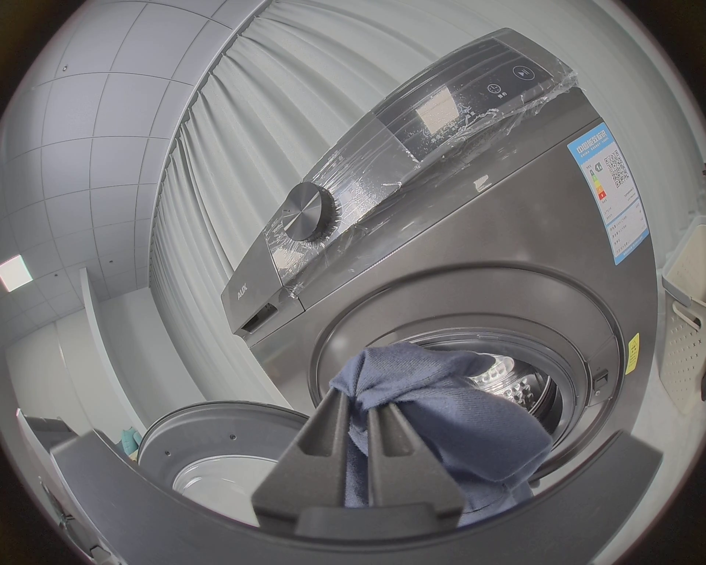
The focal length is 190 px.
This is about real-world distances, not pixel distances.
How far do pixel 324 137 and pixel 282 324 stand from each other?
0.81 meters

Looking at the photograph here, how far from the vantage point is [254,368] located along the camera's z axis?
1.29 metres

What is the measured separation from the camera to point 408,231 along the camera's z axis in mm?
152

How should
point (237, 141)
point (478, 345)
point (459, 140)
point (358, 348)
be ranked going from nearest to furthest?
point (459, 140), point (478, 345), point (358, 348), point (237, 141)

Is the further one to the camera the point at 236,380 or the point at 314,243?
the point at 236,380

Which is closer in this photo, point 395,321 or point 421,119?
point 421,119

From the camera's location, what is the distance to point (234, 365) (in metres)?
1.46

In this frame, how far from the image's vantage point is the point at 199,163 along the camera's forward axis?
1050 millimetres

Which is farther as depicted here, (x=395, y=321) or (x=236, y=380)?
(x=236, y=380)

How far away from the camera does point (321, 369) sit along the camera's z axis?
0.873ft

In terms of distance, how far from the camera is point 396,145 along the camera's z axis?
5.23 inches

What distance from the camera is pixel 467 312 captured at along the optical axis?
0.526ft

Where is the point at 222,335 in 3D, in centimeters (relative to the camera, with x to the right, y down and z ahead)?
(-111.5, 45.7, 139.9)

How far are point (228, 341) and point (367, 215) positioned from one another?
1.69 meters

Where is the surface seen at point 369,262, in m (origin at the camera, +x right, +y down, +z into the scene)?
(0.014, -0.018, 0.174)

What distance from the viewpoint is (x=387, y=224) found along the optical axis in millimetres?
156

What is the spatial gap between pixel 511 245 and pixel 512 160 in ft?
0.21

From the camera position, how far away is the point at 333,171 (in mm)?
167

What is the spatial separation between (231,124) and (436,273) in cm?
146.2

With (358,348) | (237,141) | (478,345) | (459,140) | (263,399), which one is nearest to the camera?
(459,140)

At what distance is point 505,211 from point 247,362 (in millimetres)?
1688

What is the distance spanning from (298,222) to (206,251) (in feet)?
4.80

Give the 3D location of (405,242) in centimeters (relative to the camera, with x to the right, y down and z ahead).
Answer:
(4.3, -3.3, 15.6)
